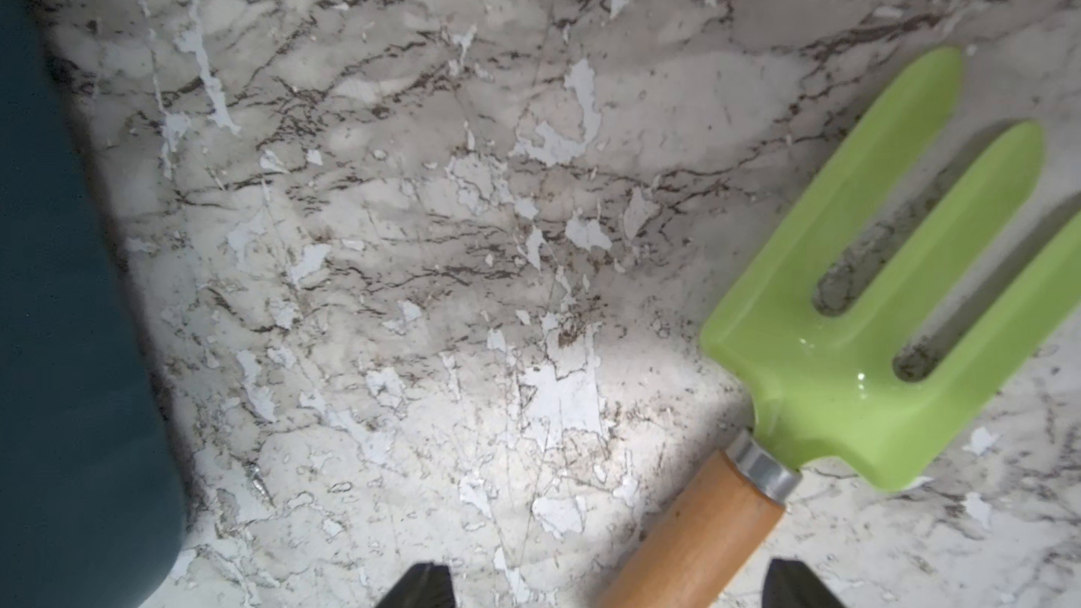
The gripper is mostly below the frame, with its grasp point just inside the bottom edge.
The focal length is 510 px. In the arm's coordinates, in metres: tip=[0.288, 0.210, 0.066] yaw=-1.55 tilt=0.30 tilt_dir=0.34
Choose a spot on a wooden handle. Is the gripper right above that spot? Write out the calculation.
Wooden handle: at (721, 517)
Spot straight below the gripper: (613, 454)
Gap right in the picture ≈ 0.029 m
Gap up in the picture ≈ -0.006 m
Picture right, in the arm's axes = (cos(yaw), sin(yaw)) = (cos(-1.55), sin(-1.55)) = (0.021, -1.000)
Picture up, in the arm's axes = (-sin(yaw), cos(yaw)) = (1.000, 0.021)
Move = gap right × picture right + gap up × picture up = 0.029 × (0.021, -1.000) + (-0.006) × (1.000, 0.021) = (-0.005, -0.029) m
Goal = tip + move = (0.288, 0.210) + (-0.005, -0.029) = (0.283, 0.181) m
Distance to move = √((-0.005)² + (-0.029)²) = 0.029 m
Lined up (within 0.02 m)? 0.029 ≥ 0.02, so no
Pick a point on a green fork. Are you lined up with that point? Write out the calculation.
Green fork: at (837, 404)
Spot straight below the gripper: (613, 454)
Gap right in the picture ≈ 0.058 m
Gap up in the picture ≈ 0.021 m
Picture right, in the arm's axes = (cos(yaw), sin(yaw)) = (cos(-1.55), sin(-1.55)) = (0.021, -1.000)
Picture up, in the arm's axes = (-sin(yaw), cos(yaw)) = (1.000, 0.021)
Move = gap right × picture right + gap up × picture up = 0.058 × (0.021, -1.000) + 0.021 × (1.000, 0.021) = (0.022, -0.058) m
Goal = tip + move = (0.288, 0.210) + (0.022, -0.058) = (0.310, 0.152) m
Distance to move = √(0.022² + (-0.058)²) = 0.062 m
Lined up (within 0.02 m)? 0.062 ≥ 0.02, so no
